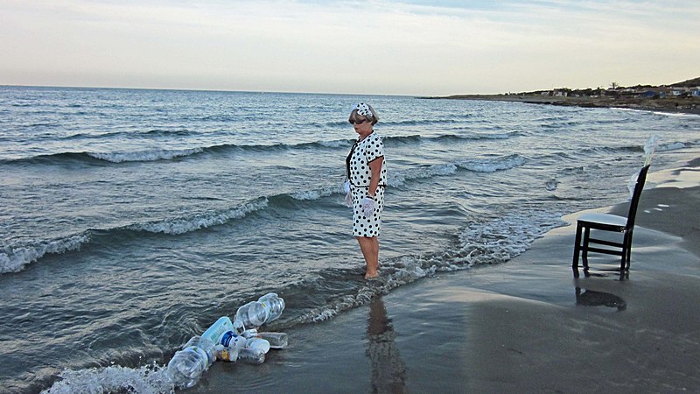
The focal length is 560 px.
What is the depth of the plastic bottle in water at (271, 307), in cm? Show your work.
Edge pixels: (268, 293), (277, 318)
True span ≈ 26.6 cm
Span in pixels = √((277 − 268)² + (318 − 293)²) = 27 px
Depth = focal length × true span ÷ span in pixels = 560 × 26.6 ÷ 27 = 551.7 cm
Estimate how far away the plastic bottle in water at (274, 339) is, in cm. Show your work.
Edge pixels: (257, 336), (287, 337)
True span ≈ 26.0 cm
Span in pixels = √((287 − 257)² + (337 − 336)²) = 30 px
Depth = focal length × true span ÷ span in pixels = 560 × 26.0 ÷ 30 = 485.3 cm
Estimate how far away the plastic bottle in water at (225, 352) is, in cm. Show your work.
Edge pixels: (215, 352), (238, 356)
True span ≈ 18.3 cm
Span in pixels = √((238 − 215)² + (356 − 352)²) = 23 px
Depth = focal length × true span ÷ span in pixels = 560 × 18.3 ÷ 23 = 445.6 cm
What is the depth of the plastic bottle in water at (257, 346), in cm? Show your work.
Edge pixels: (246, 343), (269, 348)
True span ≈ 19.5 cm
Span in pixels = √((269 − 246)² + (348 − 343)²) = 24 px
Depth = focal length × true span ÷ span in pixels = 560 × 19.5 ÷ 24 = 455.0 cm
